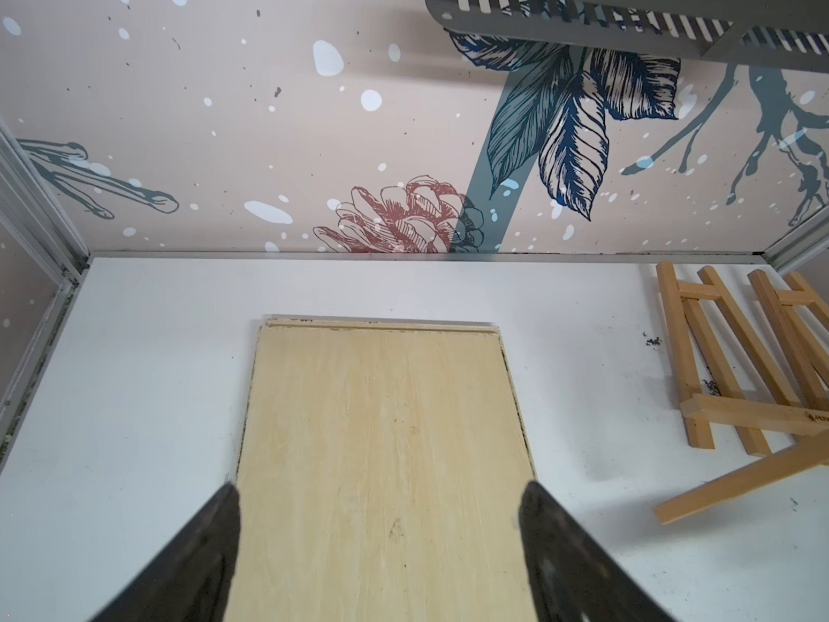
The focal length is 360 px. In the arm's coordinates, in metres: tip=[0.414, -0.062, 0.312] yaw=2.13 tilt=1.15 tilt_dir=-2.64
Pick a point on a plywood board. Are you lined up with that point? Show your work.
Plywood board: at (386, 471)
Going straight down, the gripper lands at: (334, 569)
Gap right in the picture ≈ 0.045 m
Gap up in the picture ≈ 0.074 m
Picture right, in the arm's axes = (cos(yaw), sin(yaw)) = (cos(2.13), sin(2.13)) = (-0.531, 0.848)
Picture up, in the arm's axes = (-sin(yaw), cos(yaw)) = (-0.848, -0.531)
Move = gap right × picture right + gap up × picture up = 0.045 × (-0.531, 0.848) + 0.074 × (-0.848, -0.531) = (-0.087, -0.001) m
Goal = tip + move = (0.414, -0.062) + (-0.087, -0.001) = (0.327, -0.063) m
Distance to move = √((-0.087)² + (-0.001)²) = 0.087 m
Lined up (within 0.02 m)? 0.087 ≥ 0.02, so no
